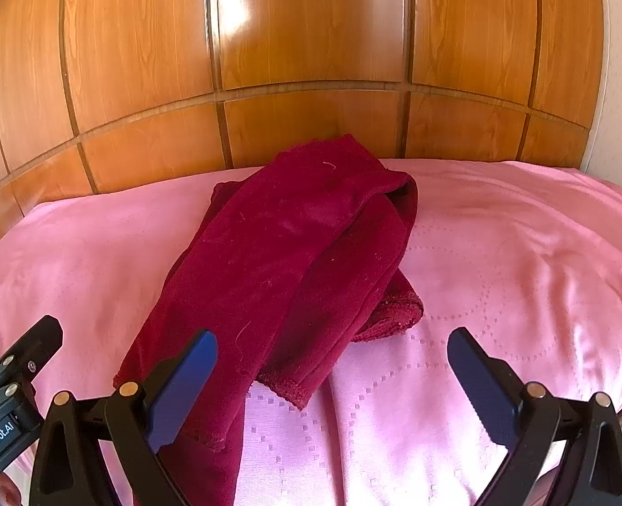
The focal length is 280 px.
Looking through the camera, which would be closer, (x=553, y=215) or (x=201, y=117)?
(x=553, y=215)

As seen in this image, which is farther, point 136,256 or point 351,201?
point 136,256

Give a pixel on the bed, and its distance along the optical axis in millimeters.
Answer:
(535, 267), 225 millimeters

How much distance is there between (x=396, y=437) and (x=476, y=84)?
0.634 meters

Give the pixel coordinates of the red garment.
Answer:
(285, 258)

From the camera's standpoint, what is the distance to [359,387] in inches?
6.86

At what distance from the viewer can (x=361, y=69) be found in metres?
0.422

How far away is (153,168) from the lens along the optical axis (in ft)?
1.617

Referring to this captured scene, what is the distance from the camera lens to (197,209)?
0.363 m

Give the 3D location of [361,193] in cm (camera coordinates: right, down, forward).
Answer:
(4.2, -5.0, 23.2)

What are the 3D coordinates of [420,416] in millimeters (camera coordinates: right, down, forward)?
(73, 111, 156)

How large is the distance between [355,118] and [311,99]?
3.55 inches

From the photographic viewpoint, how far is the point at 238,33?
35.7cm

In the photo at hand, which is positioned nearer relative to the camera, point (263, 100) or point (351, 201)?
point (351, 201)

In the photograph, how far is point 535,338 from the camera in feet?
0.578

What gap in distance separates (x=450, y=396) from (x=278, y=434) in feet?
0.403

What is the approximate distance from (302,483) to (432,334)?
148 millimetres

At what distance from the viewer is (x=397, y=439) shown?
145mm

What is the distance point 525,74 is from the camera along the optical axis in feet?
1.354
